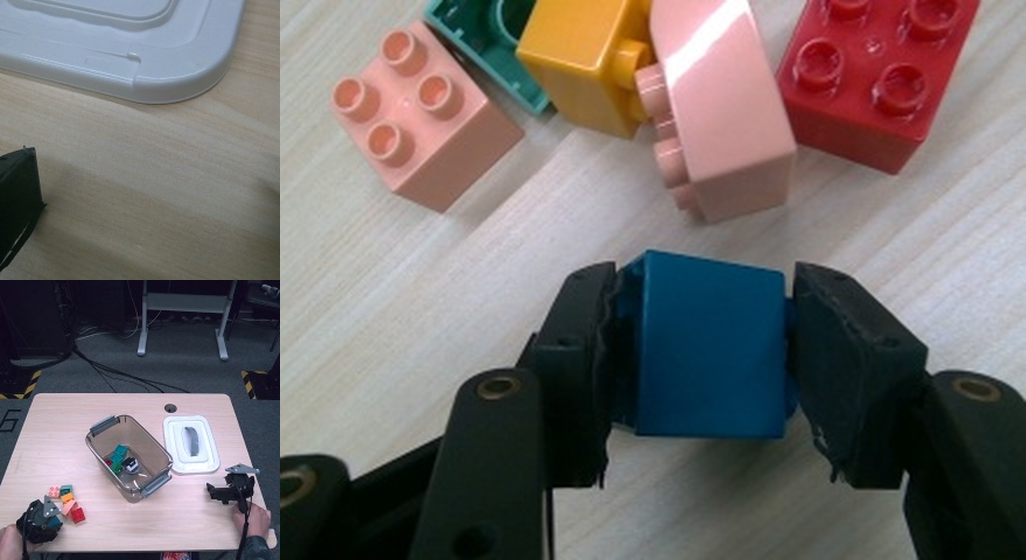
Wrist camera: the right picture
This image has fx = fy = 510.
Q: To grasp the blue brick at [709, 344], what opening width is needed?
A: Probably around 1.1 inches.
Q: What's the distance to the blue brick at [709, 344] from the camera position?
A: I'd estimate 3.5 inches.
